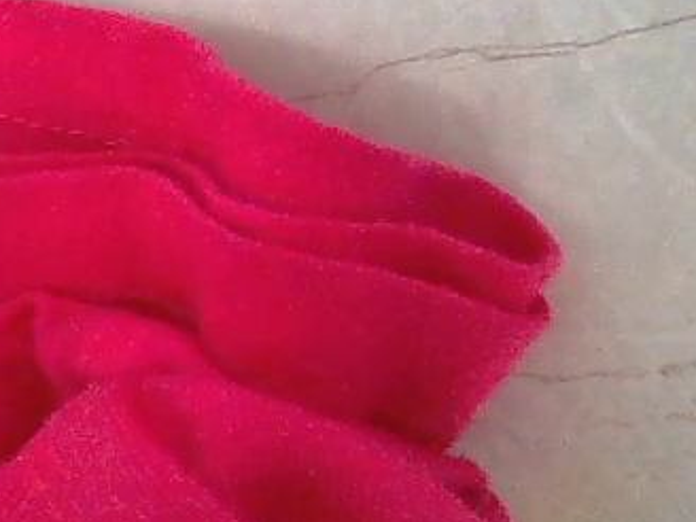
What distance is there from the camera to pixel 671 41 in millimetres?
75

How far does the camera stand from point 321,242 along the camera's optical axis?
0.083m

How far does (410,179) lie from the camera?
8.2cm

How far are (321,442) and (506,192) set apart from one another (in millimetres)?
30

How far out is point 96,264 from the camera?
0.290 ft

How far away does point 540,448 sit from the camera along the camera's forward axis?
87 mm

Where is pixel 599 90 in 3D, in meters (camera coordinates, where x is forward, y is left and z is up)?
(0.077, -0.022, 0.015)

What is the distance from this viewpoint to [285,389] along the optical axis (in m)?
0.084

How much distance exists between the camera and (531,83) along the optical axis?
79 millimetres

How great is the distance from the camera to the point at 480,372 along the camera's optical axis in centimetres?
8.2

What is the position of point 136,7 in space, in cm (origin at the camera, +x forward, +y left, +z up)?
(8.9, 2.3, 2.7)

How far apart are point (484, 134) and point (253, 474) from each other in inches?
1.53

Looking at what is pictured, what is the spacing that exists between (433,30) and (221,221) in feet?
0.090

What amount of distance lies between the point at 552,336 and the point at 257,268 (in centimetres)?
3.0

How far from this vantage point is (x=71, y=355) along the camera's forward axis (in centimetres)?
8.6

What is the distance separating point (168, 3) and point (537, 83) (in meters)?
0.039

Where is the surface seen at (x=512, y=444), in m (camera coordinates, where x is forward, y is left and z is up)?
(0.088, -0.017, -0.019)
